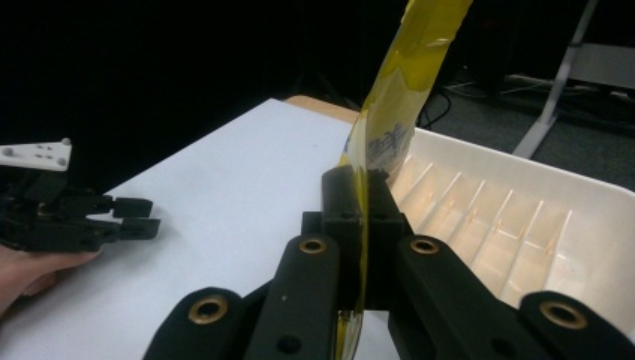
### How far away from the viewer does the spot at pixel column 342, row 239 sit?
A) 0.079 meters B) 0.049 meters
A

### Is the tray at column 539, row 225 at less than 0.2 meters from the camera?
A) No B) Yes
A

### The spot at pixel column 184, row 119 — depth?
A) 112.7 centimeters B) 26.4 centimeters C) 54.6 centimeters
A

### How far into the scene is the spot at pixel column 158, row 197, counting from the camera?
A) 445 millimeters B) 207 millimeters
A

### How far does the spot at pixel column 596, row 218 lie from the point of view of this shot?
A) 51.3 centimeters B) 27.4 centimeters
B

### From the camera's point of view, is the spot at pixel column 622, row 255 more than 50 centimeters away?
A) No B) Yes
A

